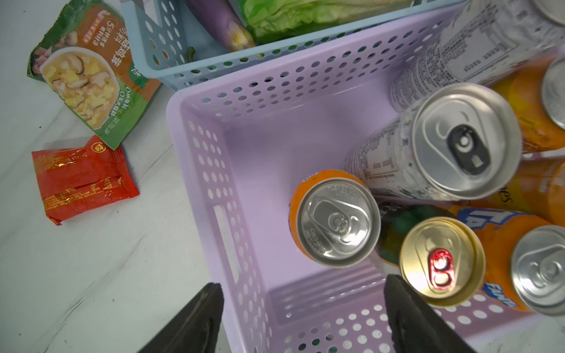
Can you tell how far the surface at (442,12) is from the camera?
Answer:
16 centimetres
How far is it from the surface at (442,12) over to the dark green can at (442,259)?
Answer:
18 centimetres
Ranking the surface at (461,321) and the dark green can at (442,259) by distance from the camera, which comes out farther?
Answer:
the surface at (461,321)
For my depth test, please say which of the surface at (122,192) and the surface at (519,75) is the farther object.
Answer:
the surface at (122,192)
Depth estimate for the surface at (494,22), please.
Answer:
12 centimetres
